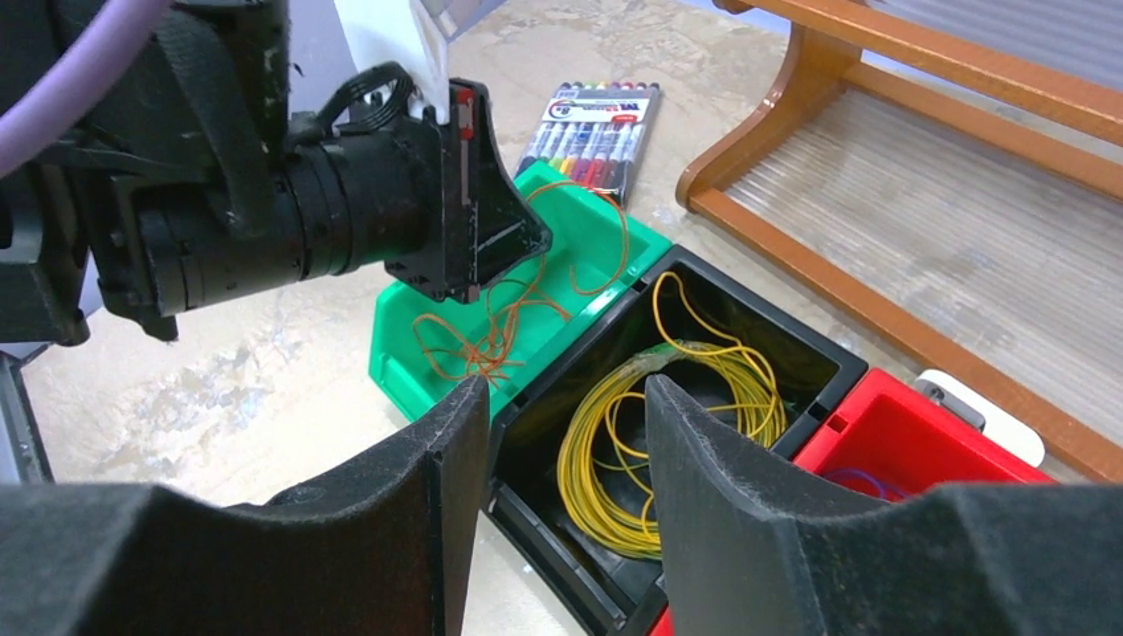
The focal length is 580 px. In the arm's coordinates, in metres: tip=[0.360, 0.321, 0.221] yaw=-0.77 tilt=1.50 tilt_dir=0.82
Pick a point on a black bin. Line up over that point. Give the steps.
Black bin: pixel (605, 583)
Going straight down, the gripper lands at: (658, 562)
Offset right in the image ~ -0.025 m
Offset up in the image ~ -0.014 m
Image right, in the arm's axes = (cos(yaw), sin(yaw)) = (cos(-0.77), sin(-0.77)) = (0.718, -0.696)
Image up, in the arm's axes = (-sin(yaw), cos(yaw)) = (0.696, 0.718)
Move = offset right * image right + offset up * image up = -0.025 * (0.718, -0.696) + (-0.014) * (0.696, 0.718) = (-0.028, 0.007) m
Target = tip + move = (0.360, 0.321) + (-0.028, 0.007) = (0.332, 0.328) m
Distance to move = sqrt((-0.028)**2 + 0.007**2) = 0.029 m
Lined up before the move (within 0.02 m)? 0.029 >= 0.02, so no
